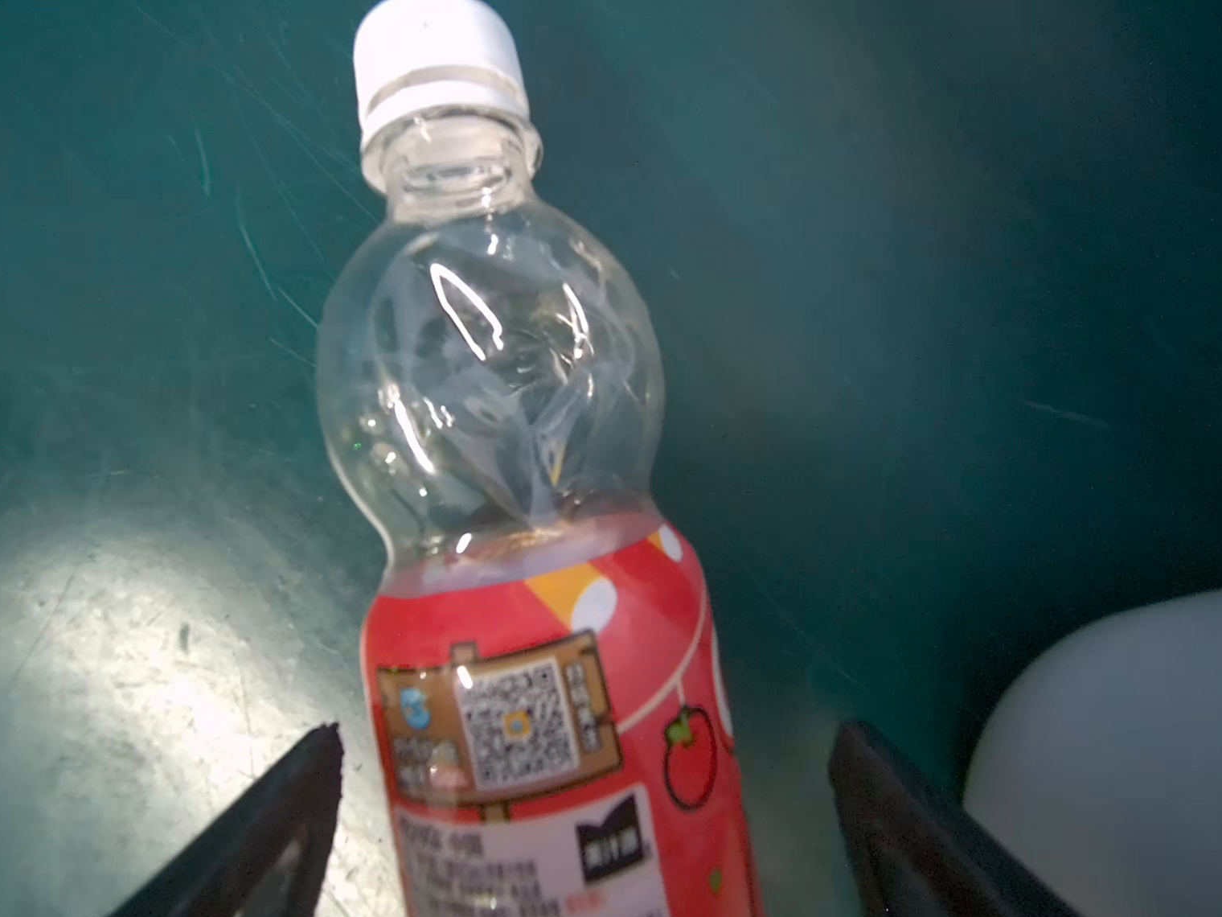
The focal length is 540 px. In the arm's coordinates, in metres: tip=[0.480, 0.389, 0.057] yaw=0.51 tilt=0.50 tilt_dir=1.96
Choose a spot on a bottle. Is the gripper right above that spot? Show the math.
Bottle: at (536, 635)
Spot straight below the gripper: (573, 751)
Gap right in the picture ≈ -0.006 m
Gap up in the picture ≈ 0.026 m
Picture right, in the arm's axes = (cos(yaw), sin(yaw)) = (cos(0.51), sin(0.51)) = (0.873, 0.488)
Picture up, in the arm's axes = (-sin(yaw), cos(yaw)) = (-0.488, 0.873)
Move = gap right × picture right + gap up × picture up = -0.006 × (0.873, 0.488) + 0.026 × (-0.488, 0.873) = (-0.018, 0.020) m
Target = tip + move = (0.480, 0.389) + (-0.018, 0.020) = (0.462, 0.409) m
Distance to move = √((-0.018)² + 0.020²) = 0.027 m
Lined up (within 0.02 m)? 0.027 ≥ 0.02, so no
